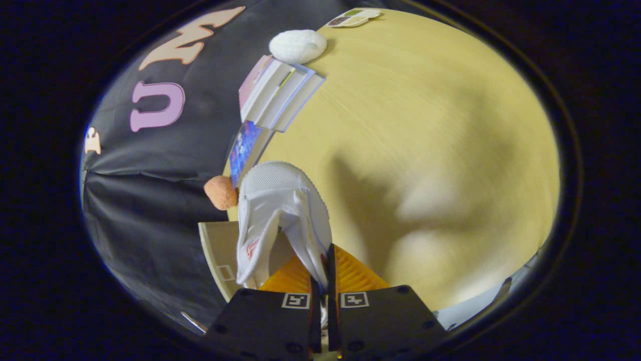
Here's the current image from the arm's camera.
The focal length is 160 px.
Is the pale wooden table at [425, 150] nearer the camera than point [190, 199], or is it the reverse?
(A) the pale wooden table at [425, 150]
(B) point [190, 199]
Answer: (A) the pale wooden table at [425, 150]
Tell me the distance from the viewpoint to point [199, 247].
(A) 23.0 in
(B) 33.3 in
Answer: (A) 23.0 in
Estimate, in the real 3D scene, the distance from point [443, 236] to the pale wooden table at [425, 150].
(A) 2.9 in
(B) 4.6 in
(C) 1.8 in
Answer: (B) 4.6 in
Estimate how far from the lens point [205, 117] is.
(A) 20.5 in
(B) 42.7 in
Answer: (A) 20.5 in
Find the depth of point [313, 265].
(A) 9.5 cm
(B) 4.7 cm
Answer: (A) 9.5 cm
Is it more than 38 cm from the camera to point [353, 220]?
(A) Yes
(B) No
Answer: (B) No
